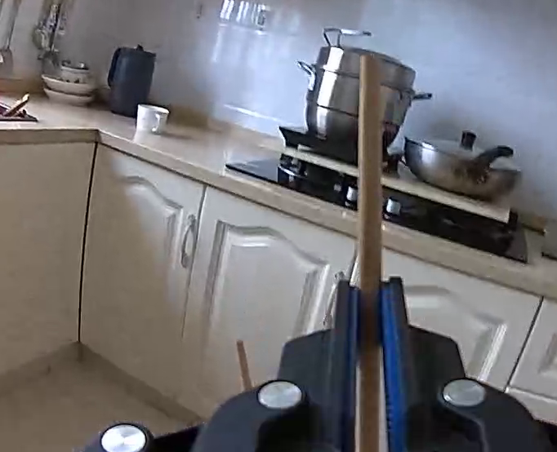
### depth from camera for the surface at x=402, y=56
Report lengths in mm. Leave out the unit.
1419

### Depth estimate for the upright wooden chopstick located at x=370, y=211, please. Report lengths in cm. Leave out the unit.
12.7

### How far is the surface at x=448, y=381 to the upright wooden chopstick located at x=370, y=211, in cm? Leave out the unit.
5.5

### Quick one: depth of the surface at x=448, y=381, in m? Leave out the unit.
0.082

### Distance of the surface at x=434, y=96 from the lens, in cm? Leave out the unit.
139.6

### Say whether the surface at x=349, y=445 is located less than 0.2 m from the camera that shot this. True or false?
true

